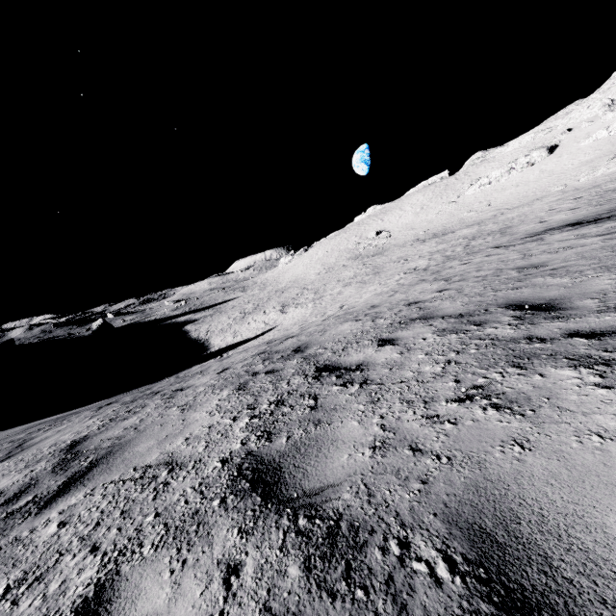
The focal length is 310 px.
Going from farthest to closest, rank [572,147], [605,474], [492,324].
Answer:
[572,147] → [492,324] → [605,474]

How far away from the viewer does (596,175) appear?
32156mm

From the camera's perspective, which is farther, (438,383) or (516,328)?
(516,328)

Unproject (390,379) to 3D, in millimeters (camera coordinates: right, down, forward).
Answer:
(846, 737, 3166)

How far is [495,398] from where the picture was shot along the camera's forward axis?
225cm

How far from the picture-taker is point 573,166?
38688mm

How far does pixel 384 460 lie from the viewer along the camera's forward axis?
198cm

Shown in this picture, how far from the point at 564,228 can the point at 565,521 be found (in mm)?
16912

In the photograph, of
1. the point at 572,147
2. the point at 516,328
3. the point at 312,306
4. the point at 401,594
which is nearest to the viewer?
the point at 401,594

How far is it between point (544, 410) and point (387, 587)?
1470mm

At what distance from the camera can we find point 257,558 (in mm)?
1537

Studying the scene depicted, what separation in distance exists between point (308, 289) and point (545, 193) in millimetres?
31567

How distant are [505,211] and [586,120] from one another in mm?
25932

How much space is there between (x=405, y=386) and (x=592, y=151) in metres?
54.0

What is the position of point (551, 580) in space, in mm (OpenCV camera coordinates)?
(862, 968, 1093)

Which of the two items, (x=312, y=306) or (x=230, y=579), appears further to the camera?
(x=312, y=306)

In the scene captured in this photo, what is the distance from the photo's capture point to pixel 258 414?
3.41m

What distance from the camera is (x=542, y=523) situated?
1294mm

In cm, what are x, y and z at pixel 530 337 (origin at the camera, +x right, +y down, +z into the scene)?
(227, 30, 313)

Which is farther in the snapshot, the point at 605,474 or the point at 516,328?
the point at 516,328

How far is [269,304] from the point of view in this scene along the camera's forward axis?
4850 cm

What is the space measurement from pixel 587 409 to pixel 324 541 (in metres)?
1.71

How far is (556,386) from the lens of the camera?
85.0 inches
